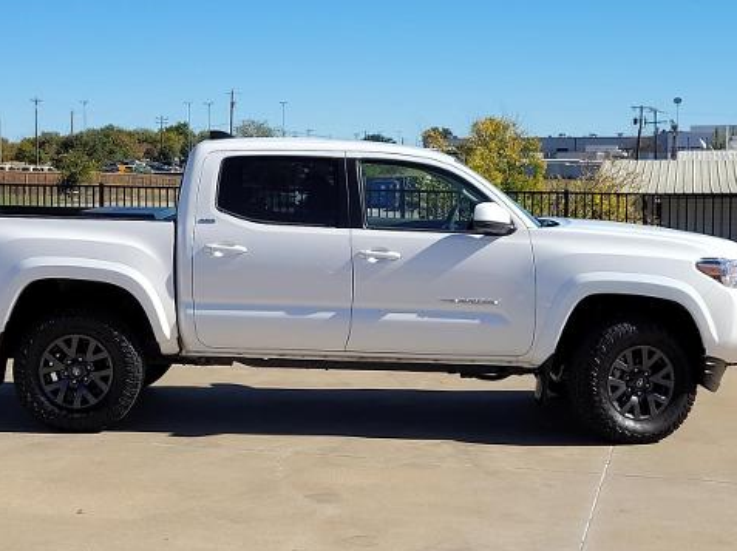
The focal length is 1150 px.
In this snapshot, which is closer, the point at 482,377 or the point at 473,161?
the point at 482,377

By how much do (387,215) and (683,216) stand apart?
2251 centimetres

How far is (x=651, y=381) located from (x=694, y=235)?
1.08 meters

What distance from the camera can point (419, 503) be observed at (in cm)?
626

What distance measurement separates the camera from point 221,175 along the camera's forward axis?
768 cm

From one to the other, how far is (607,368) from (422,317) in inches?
49.4

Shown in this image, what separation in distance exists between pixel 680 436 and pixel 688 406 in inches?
17.4

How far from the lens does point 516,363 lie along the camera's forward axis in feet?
25.1

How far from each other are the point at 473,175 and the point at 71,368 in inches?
117

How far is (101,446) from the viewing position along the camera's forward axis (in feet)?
24.3

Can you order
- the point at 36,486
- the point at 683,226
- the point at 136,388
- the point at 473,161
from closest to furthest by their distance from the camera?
the point at 36,486 < the point at 136,388 < the point at 683,226 < the point at 473,161

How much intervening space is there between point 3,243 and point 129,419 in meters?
1.57

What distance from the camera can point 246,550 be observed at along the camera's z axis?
5.46 meters

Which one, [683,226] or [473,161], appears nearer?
[683,226]

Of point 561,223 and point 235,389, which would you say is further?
point 235,389

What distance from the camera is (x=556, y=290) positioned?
7.47 m

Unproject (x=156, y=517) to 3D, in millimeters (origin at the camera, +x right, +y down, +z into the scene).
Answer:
(-1092, 1251, 5920)

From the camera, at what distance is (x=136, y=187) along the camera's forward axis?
18445 mm

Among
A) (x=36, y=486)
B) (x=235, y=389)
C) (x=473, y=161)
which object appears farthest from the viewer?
(x=473, y=161)

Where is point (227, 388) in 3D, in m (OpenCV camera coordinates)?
(-1.17, 0.94, 9.56)

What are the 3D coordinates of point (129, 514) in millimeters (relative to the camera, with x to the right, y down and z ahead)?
(-1246, 1246, 5967)

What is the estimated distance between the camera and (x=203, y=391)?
941cm

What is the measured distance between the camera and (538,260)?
7481mm
